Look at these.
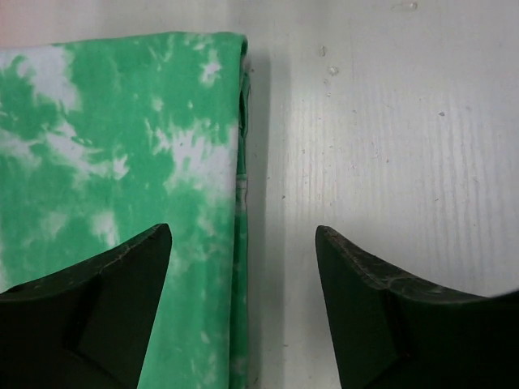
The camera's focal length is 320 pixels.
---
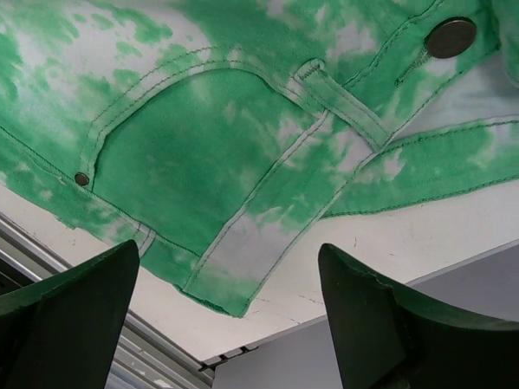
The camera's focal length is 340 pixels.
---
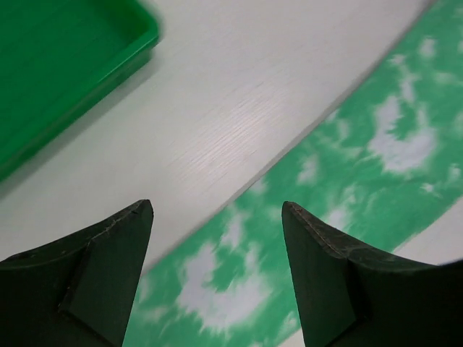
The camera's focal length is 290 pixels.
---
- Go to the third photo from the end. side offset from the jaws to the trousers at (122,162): 8 centimetres left.
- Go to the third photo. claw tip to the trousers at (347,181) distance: 23 centimetres.
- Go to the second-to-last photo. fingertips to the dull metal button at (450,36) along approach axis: 6 centimetres.
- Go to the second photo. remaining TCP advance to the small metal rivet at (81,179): 4 centimetres.
